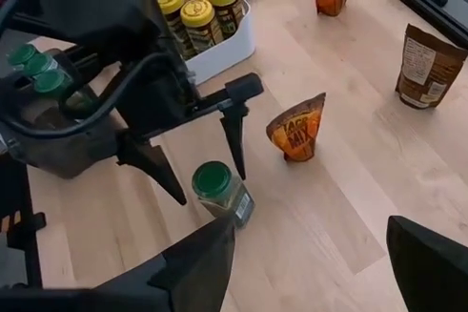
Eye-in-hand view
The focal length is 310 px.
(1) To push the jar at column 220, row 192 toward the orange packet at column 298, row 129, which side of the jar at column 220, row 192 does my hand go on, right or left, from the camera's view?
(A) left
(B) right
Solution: A
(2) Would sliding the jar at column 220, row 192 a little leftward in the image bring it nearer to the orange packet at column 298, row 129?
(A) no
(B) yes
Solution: A
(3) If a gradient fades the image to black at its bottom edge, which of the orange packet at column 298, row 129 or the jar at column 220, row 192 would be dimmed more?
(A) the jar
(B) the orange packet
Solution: A
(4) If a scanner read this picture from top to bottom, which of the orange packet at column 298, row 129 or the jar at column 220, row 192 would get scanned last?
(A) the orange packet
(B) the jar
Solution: B
